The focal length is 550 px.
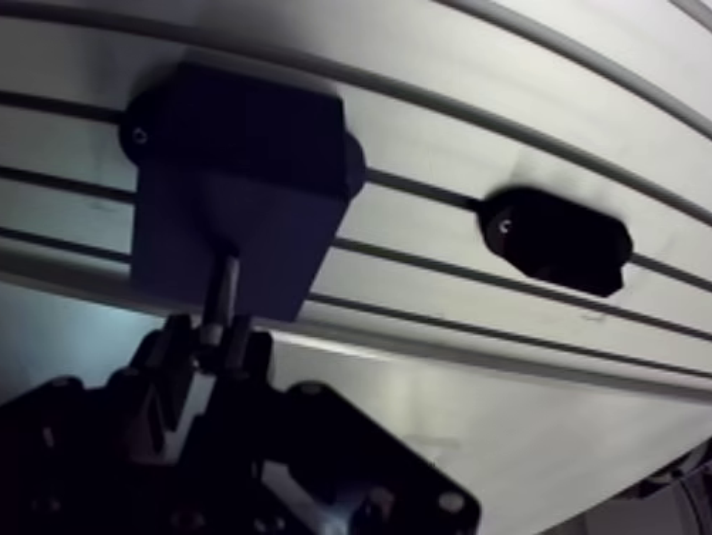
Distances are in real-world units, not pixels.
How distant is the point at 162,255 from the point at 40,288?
0.519 feet

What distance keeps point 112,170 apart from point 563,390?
0.372 m

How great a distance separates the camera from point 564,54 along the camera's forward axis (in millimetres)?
222

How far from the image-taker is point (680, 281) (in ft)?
1.120

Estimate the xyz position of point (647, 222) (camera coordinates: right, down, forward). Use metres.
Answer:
(0.178, -0.028, 0.297)

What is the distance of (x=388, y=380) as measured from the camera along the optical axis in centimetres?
39.3

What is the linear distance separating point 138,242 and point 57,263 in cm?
14.9

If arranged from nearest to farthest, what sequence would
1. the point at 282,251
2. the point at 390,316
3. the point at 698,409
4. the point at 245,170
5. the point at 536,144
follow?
the point at 245,170 < the point at 282,251 < the point at 536,144 < the point at 390,316 < the point at 698,409

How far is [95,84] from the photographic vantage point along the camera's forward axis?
21.9 centimetres

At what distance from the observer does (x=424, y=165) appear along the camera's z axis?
266mm

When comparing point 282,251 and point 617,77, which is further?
point 617,77

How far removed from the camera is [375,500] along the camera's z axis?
96 millimetres

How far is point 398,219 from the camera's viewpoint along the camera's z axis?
292 mm

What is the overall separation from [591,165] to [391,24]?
13.6 cm

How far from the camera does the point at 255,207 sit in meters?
0.190

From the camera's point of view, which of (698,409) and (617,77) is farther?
(698,409)

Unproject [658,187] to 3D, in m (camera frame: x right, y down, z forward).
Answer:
(0.181, -0.048, 0.286)

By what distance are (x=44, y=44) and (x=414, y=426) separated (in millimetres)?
395

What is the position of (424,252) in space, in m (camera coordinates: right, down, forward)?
(0.039, -0.009, 0.312)

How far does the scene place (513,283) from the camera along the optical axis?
0.339m

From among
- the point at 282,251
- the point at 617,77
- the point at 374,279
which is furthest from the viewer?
the point at 374,279

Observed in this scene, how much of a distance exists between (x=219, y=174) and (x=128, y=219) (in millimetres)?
130

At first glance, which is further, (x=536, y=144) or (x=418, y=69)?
(x=536, y=144)
